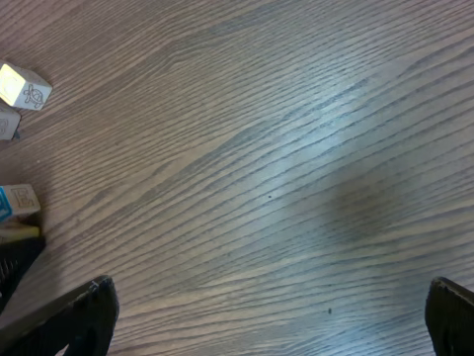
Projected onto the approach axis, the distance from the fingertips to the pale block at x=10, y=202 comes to 19.6 centimeters.
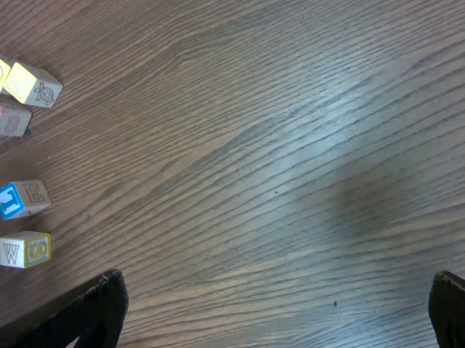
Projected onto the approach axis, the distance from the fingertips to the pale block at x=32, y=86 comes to 23.2 centimeters.
